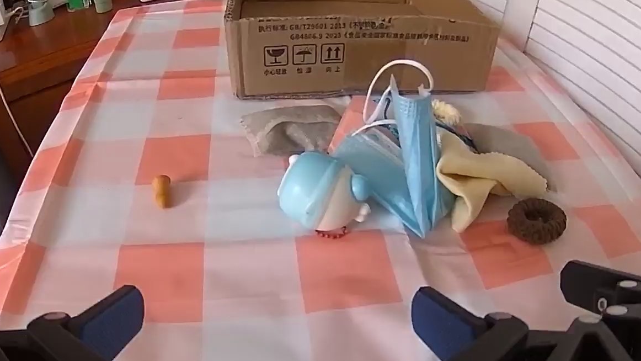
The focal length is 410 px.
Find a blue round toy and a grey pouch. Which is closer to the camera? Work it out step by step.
Blue round toy: at (319, 195), depth ~ 22.9 cm
Grey pouch: at (289, 126), depth ~ 30.4 cm
Depths: 22.9 < 30.4
Closer: blue round toy
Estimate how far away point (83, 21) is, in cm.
68.6
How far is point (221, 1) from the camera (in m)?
0.56
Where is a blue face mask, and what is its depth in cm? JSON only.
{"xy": [416, 164], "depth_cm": 22.4}
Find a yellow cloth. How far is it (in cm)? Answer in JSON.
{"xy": [476, 175], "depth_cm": 23.3}
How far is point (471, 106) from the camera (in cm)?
36.7
